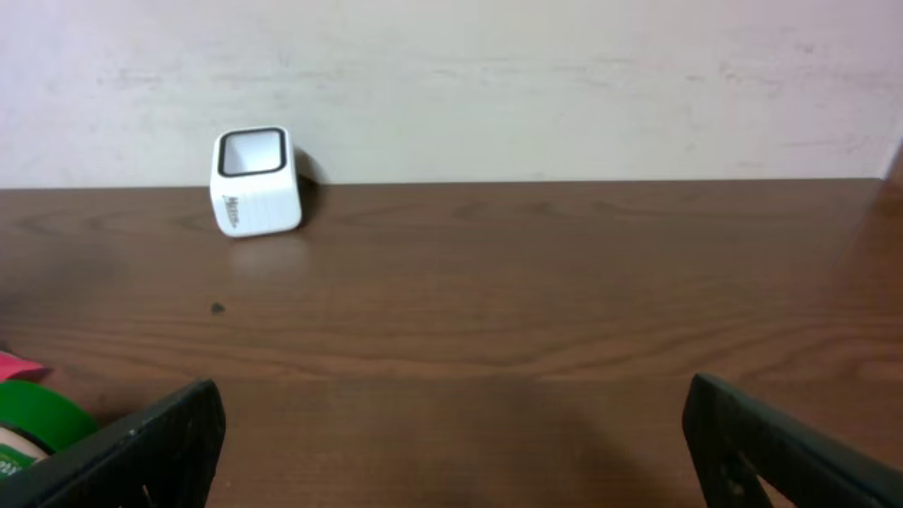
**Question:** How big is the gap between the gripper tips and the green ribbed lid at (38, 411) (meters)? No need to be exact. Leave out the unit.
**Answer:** 0.25

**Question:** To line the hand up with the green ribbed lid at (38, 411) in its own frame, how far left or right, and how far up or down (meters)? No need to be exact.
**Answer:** left 0.21, down 0.10

